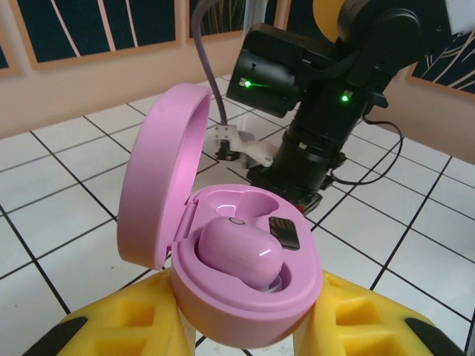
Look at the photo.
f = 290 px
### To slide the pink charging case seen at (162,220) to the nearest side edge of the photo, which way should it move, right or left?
left

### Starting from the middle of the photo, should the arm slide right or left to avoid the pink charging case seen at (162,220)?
right

